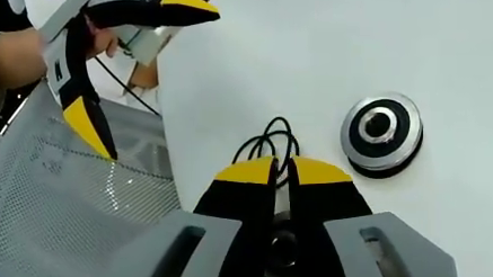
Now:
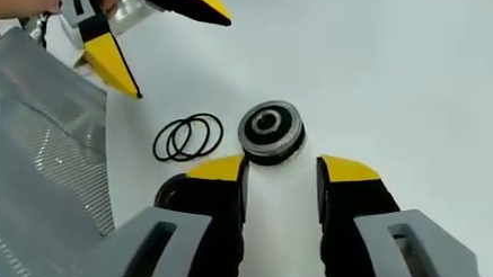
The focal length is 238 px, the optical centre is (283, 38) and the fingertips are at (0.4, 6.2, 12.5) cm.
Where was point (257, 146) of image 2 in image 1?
[371, 159]
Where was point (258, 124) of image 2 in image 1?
[368, 129]
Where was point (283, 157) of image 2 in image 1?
[400, 166]
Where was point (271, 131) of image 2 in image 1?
[386, 137]
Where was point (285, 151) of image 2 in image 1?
[404, 159]
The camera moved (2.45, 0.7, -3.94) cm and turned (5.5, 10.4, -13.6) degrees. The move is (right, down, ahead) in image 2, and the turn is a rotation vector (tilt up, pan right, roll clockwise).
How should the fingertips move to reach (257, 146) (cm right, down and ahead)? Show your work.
Match in image 1: (371, 159)
Lens distortion: too large to triangulate
Depth by eye ≈ 13.2 cm
Right of the camera ≈ -1.5 cm
Down from the camera ≈ 6.5 cm
Offset = (right, down, depth) - fingertips = (-1.5, 6.5, 13.2) - (0.4, 6.2, 12.5) = (-1.9, 0.3, 0.7) cm
Between the fingers? maybe
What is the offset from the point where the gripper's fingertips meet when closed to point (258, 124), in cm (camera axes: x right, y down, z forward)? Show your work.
Match in image 1: (368, 129)
Lens distortion: too large to triangulate
Depth by eye ≈ 14.5 cm
Right of the camera ≈ -1.6 cm
Down from the camera ≈ 5.5 cm
Offset = (right, down, depth) - fingertips = (-1.6, 5.5, 14.5) - (0.4, 6.2, 12.5) = (-2.0, -0.7, 2.0) cm
Between the fingers? no
